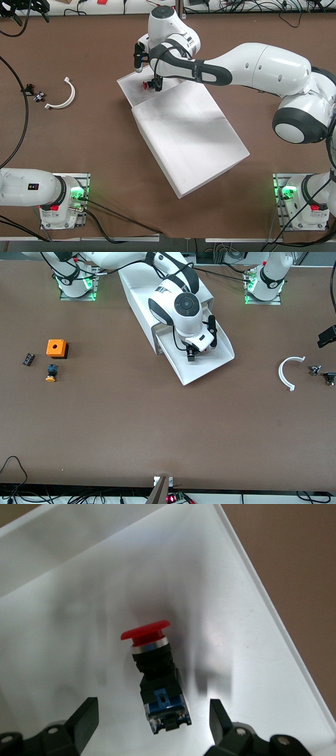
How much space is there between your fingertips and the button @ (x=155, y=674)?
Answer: 3.2 centimeters.
